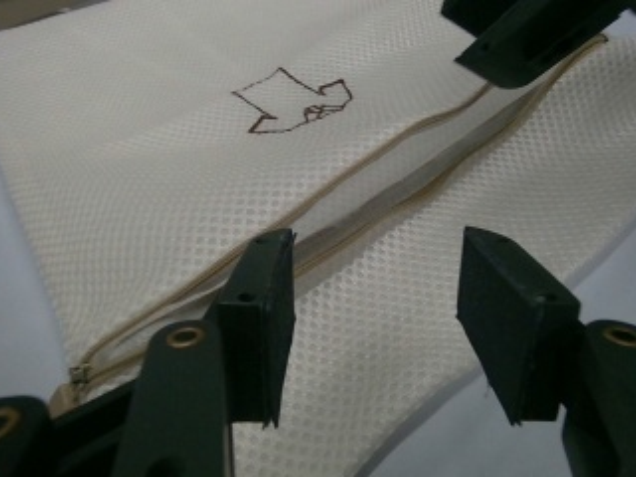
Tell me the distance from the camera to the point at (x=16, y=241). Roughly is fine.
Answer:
It's 8 inches away.
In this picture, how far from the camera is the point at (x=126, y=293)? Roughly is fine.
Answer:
Roughly 6 inches.
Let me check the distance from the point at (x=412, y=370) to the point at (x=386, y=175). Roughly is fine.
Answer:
Just about 3 inches.
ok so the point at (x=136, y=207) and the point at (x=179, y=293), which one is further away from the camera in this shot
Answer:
It's the point at (x=136, y=207).
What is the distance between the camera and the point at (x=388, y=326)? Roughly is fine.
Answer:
Looks like 6 inches.
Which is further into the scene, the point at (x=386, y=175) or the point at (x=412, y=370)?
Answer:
The point at (x=386, y=175) is more distant.
